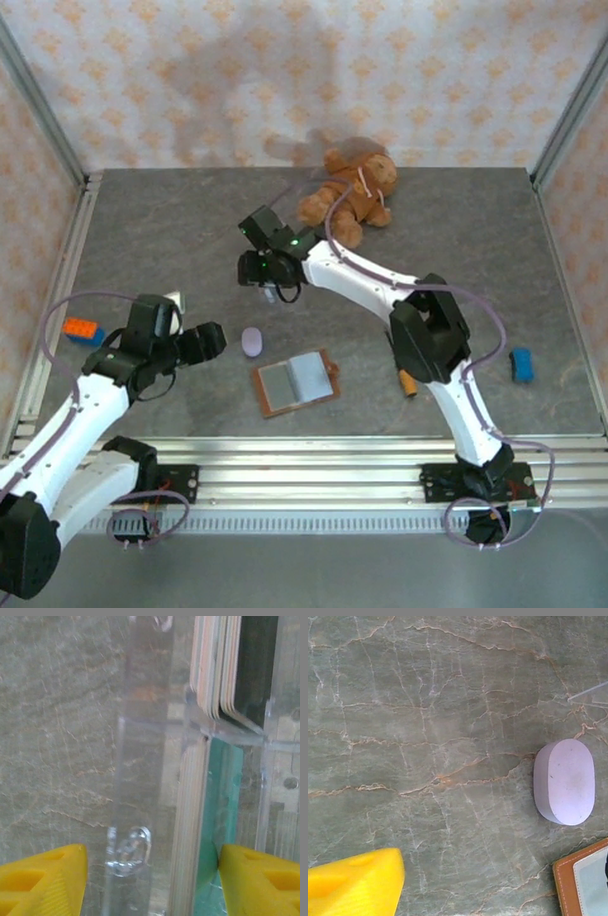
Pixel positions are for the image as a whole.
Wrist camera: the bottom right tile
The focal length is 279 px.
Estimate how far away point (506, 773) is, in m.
0.20
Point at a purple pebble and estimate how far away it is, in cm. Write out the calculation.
Position in the image: (564, 781)
Edges: (564, 740), (564, 825)
Size in the image = 825 - 740 = 85 px
Real size ~ 5.7 cm
Depth = focal length * real size / size in the image = 279 * 5.7 / 85 = 18.7 cm
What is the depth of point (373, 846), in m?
0.16
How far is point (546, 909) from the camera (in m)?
0.20
